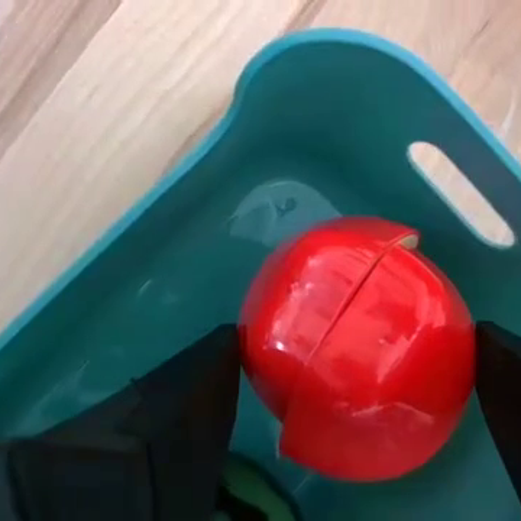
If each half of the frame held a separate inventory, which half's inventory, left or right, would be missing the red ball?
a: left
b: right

a: left

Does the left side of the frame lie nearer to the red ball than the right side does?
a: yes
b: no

b: no

